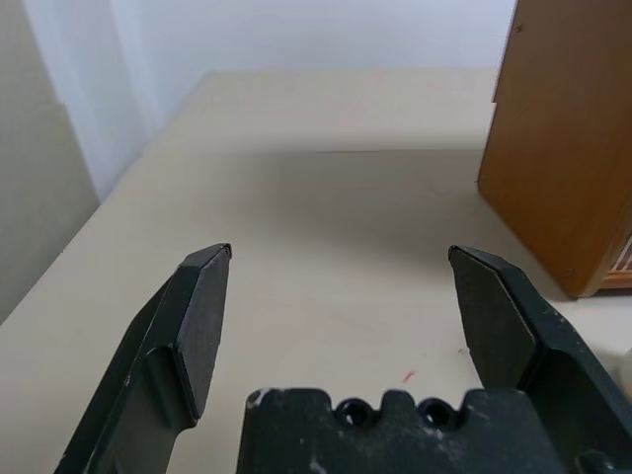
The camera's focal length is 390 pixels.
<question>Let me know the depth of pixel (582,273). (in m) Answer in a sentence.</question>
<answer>Looking through the camera, pixel (582,273) is about 0.238 m away.</answer>
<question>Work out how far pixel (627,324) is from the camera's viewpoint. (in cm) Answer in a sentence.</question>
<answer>Seen from the camera, pixel (627,324) lies at a depth of 22.1 cm.</answer>
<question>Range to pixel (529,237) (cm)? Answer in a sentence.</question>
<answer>Pixel (529,237) sits 28.4 cm from the camera.</answer>
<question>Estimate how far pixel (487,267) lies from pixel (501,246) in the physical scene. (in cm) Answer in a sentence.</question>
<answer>Pixel (501,246) and pixel (487,267) sit about 22.0 cm from each other.</answer>
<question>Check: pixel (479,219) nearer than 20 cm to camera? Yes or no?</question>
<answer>No</answer>
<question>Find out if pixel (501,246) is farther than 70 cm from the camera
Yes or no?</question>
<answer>No</answer>
